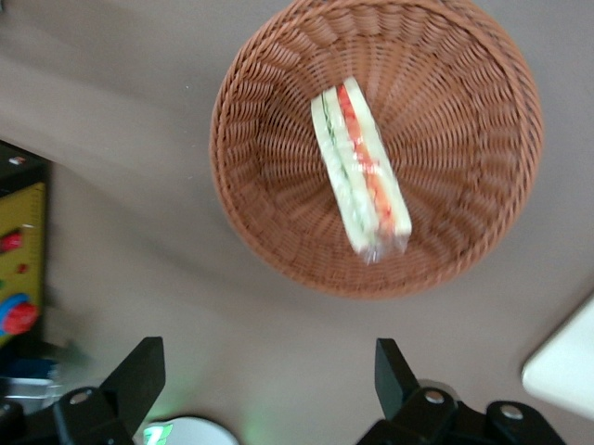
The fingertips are 25.6 cm off the table.
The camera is 37.6 cm above the table.
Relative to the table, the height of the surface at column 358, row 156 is 8.3 cm.
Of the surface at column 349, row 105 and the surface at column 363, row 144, the surface at column 349, row 105 is lower.
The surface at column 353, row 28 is 1.8 cm above the table.
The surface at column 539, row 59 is 0.0 cm above the table.
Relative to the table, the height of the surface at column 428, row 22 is 3.7 cm.
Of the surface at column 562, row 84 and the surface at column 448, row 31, the surface at column 448, row 31 is higher.
